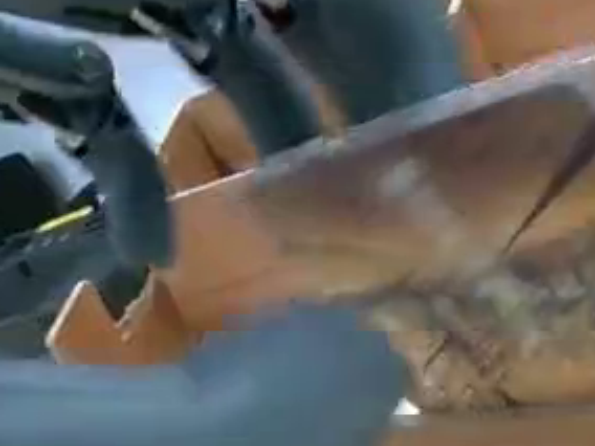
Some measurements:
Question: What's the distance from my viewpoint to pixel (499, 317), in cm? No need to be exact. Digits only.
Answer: 12

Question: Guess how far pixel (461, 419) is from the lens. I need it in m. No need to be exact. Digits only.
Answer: 0.14

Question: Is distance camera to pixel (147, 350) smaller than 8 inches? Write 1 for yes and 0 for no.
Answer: 0

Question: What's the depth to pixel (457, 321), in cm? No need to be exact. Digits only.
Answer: 13

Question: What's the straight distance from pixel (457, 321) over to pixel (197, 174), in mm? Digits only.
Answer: 183

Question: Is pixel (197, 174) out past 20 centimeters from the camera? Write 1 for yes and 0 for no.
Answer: 1

